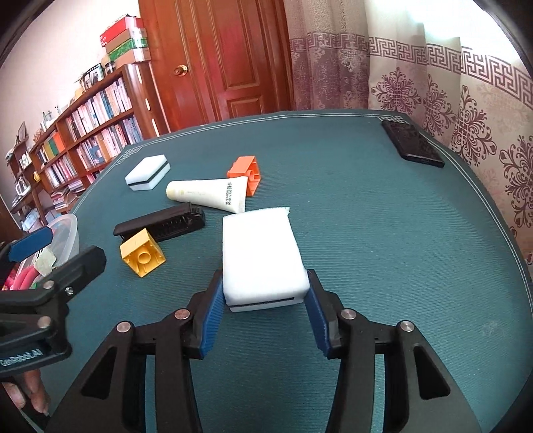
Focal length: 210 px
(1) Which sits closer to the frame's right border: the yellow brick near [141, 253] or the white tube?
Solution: the white tube
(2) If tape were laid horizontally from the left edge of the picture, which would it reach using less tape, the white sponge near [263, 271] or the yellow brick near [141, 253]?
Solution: the yellow brick
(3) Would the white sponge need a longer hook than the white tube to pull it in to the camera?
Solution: no
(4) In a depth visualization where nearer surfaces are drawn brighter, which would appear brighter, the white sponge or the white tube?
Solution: the white sponge
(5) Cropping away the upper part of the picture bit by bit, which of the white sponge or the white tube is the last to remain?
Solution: the white sponge
